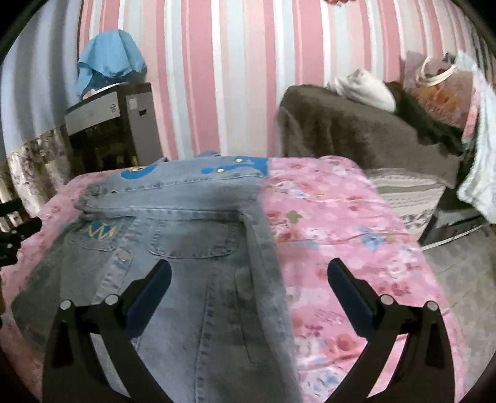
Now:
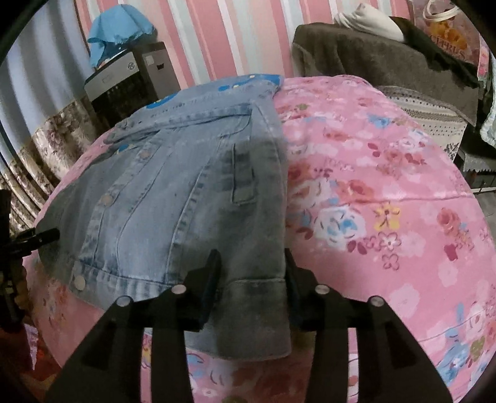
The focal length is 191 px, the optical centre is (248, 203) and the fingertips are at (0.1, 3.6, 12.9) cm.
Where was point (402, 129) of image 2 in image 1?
[392, 248]
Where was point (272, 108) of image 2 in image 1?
[264, 221]
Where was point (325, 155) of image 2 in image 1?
[316, 306]
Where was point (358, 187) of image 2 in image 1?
[344, 342]
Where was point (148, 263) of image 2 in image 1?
out of view
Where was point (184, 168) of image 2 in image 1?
[182, 305]
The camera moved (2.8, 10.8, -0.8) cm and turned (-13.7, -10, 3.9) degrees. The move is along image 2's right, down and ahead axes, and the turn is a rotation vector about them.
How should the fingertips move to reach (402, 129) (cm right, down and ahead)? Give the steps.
Same point in image 1: (392, 248)
Lens distortion: too large to triangulate
Depth ≈ 18.9 cm
Right of the camera ≈ 21.8 cm
Down from the camera ≈ -10.5 cm
Offset = (right, down, depth) − fingertips = (21.8, -10.5, 18.9) − (0.1, 3.6, 12.9) = (21.7, -14.1, 6.0) cm
If I closed now, would that point be between the fingertips? no
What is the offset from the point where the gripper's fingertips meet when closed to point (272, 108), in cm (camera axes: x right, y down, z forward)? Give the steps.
Same point in image 1: (264, 221)
Lens distortion: too large to triangulate
Depth ≈ 24.8 cm
Right of the camera ≈ 3.5 cm
Down from the camera ≈ -13.7 cm
Offset = (right, down, depth) − fingertips = (3.5, -13.7, 24.8) − (0.1, 3.6, 12.9) = (3.4, -17.3, 11.9) cm
If I closed now, would that point be between the fingertips? no
